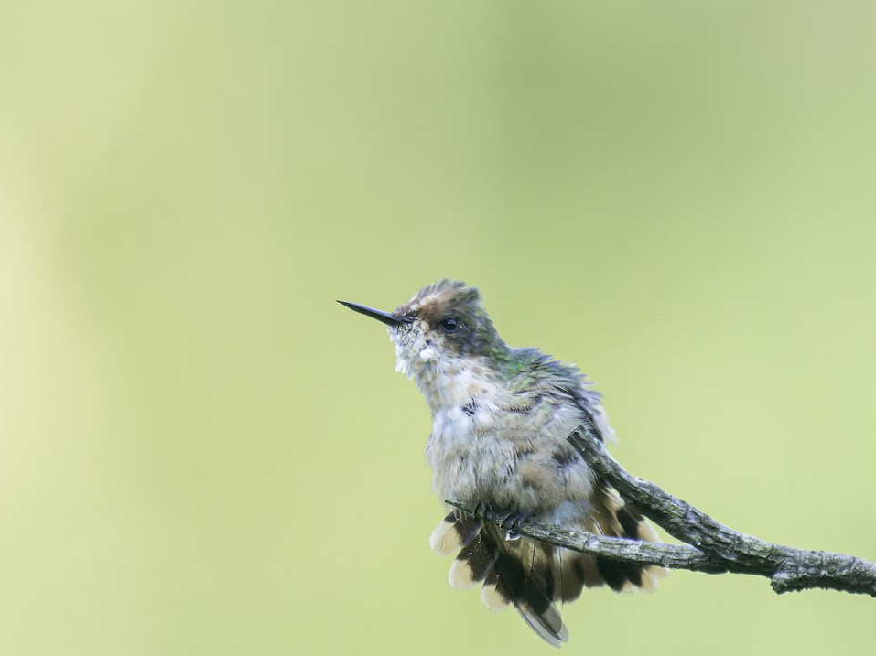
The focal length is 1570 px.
Now find how far point [536, 601] is from the hummingbird at [509, 457]. Use centimeters. Roughly is fine.

3 centimetres

How far off is point [500, 580] from point [595, 575], in centimeters? Roughly is fine.

2 centimetres

Could you estimate how far the hummingbird at [509, 457] is from the camera, in centimeters? Roughly is fine.

29 centimetres

the depth at point [595, 575], in centimeters? Roughly is fine.

30 centimetres

17 centimetres — is point [556, 575] closer than that to the camera? (yes/no)

no

How far back from the lens is point [500, 580], in centimeters? Roughly is fine.

31 centimetres

How far off is point [536, 601] from whoever took this picture, in centimeters? Roughly is fine.

30 centimetres

